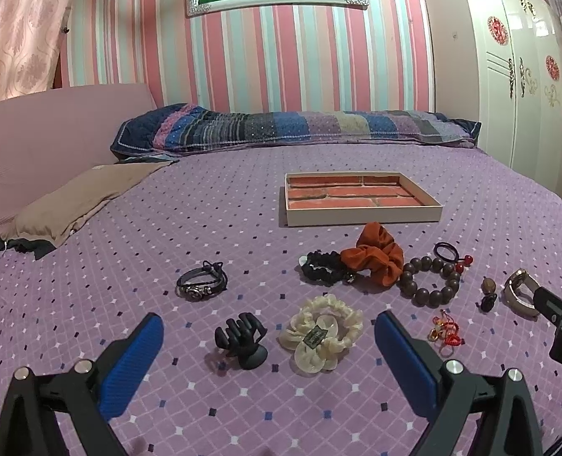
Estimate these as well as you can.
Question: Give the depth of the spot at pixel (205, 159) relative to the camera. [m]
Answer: 1.095 m

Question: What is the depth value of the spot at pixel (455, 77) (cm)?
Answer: 128.3 cm

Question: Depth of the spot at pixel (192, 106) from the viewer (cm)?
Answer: 166.2 cm

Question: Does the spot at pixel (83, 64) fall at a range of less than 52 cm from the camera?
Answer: no

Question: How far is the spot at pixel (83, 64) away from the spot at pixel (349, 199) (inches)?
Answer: 66.1 in

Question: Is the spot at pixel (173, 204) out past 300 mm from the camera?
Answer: yes

